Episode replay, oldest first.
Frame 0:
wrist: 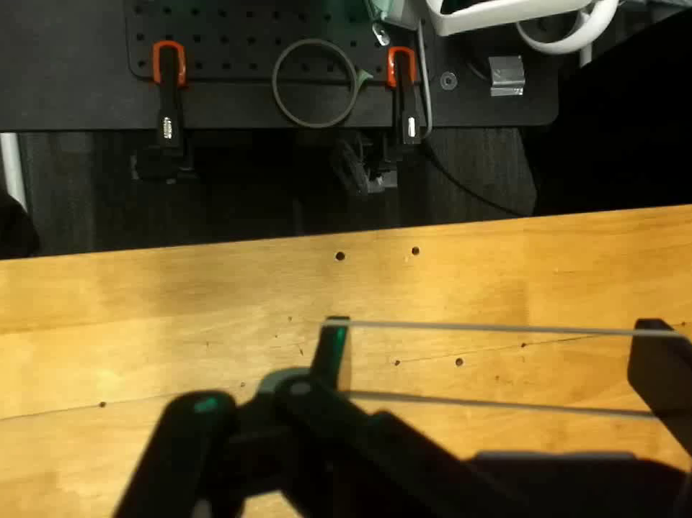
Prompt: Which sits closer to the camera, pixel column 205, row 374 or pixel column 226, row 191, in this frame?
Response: That's pixel column 205, row 374.

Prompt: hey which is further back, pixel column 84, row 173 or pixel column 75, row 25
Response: pixel column 84, row 173

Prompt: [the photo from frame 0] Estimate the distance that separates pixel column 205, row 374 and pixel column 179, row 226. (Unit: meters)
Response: Somewhere around 0.937m.

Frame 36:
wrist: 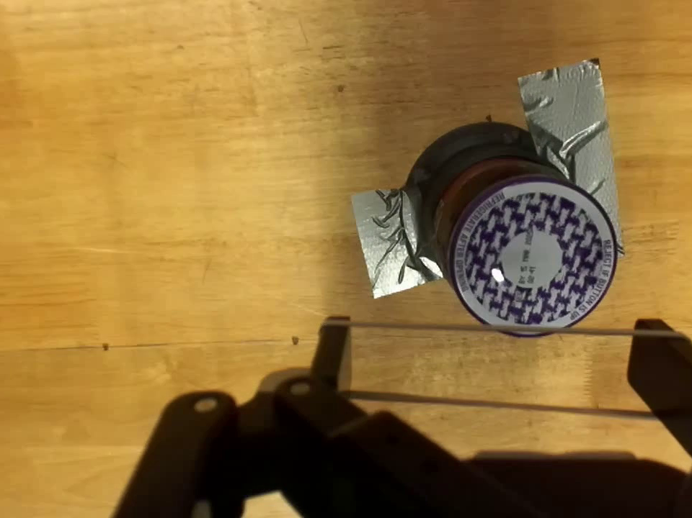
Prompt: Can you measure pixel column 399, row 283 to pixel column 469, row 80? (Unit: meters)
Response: Estimated: 0.134m.

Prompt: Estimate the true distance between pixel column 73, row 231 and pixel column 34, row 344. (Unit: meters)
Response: Looks like 0.089m.

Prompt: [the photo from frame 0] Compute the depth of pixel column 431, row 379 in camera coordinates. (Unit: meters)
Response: Close to 0.567m.

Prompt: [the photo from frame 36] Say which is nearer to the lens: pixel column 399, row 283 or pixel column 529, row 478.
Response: Pixel column 529, row 478, by the look of it.

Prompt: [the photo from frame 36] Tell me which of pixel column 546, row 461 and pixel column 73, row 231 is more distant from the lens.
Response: pixel column 73, row 231

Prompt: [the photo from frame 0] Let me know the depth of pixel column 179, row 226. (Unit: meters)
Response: Somewhere near 1.407m.

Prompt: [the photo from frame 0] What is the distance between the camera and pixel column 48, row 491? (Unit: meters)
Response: Its depth is about 0.520m.

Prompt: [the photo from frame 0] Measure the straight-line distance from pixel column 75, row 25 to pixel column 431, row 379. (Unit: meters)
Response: approx 0.501m

